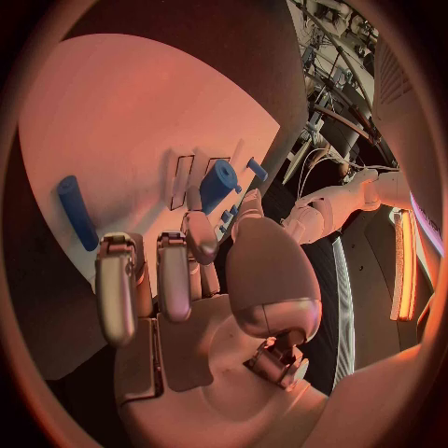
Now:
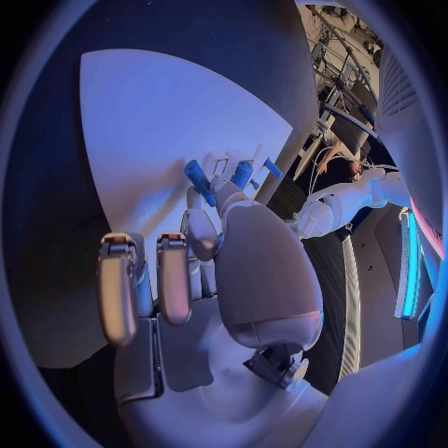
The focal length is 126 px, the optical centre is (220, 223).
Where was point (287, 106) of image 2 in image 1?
[272, 99]
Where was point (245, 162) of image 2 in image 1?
[218, 160]
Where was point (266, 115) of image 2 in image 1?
[246, 105]
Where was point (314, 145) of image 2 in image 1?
[303, 149]
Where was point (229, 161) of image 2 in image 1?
[196, 157]
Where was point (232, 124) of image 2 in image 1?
[200, 112]
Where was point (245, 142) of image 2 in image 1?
[220, 136]
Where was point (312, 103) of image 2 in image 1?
[300, 101]
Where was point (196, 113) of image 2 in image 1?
[145, 97]
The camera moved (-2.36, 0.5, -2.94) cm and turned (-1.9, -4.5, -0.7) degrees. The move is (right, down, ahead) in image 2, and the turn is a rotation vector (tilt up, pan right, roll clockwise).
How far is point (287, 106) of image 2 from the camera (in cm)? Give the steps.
In image 1: (272, 99)
Lens distortion: too large to triangulate
Depth by eye ~ 18.0 cm
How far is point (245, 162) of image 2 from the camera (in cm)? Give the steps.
In image 1: (218, 160)
Lens distortion: too large to triangulate
Depth by eye ~ 16.0 cm
